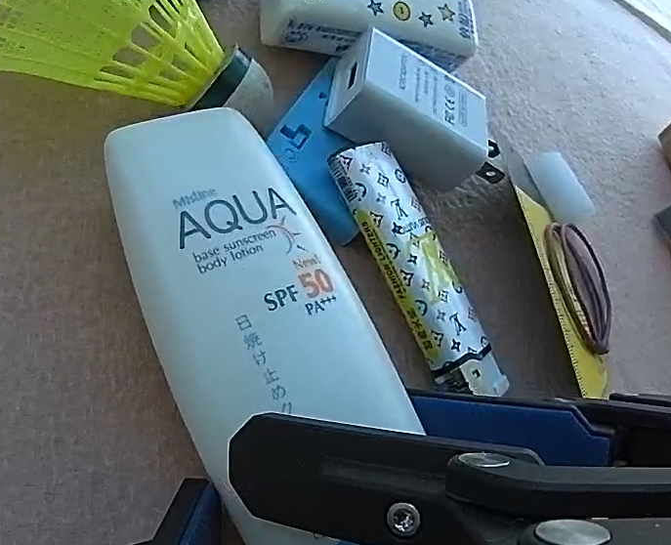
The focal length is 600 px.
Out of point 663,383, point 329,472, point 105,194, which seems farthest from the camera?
point 663,383

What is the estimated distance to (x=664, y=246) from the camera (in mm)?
267

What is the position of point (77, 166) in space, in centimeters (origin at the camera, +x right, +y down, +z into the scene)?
(-6.7, -2.9, 14.5)

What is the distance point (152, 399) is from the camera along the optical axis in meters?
0.130

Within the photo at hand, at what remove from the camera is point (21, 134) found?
0.141 m

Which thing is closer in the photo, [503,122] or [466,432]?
[466,432]

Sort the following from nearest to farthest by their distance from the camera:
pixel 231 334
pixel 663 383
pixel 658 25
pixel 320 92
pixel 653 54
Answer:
pixel 231 334 < pixel 320 92 < pixel 663 383 < pixel 653 54 < pixel 658 25

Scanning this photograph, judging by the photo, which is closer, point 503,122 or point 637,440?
point 637,440

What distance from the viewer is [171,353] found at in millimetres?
116

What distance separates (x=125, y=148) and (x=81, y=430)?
6.2 centimetres

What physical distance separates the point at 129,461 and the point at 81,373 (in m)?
0.022

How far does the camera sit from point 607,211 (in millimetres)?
251

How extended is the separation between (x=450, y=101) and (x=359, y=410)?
0.356ft

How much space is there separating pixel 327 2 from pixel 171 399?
124 millimetres

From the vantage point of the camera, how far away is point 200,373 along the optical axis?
4.47 inches

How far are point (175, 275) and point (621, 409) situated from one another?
0.325ft

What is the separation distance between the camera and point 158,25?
0.128 m

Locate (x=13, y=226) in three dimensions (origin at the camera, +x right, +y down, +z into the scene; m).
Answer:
(-0.078, -0.013, 0.131)

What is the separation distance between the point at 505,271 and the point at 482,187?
0.033m

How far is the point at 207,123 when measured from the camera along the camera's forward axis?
134 mm

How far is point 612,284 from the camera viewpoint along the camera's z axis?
230 millimetres

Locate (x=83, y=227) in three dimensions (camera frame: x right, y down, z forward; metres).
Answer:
(-0.062, -0.012, 0.139)

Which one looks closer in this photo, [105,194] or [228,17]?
[105,194]
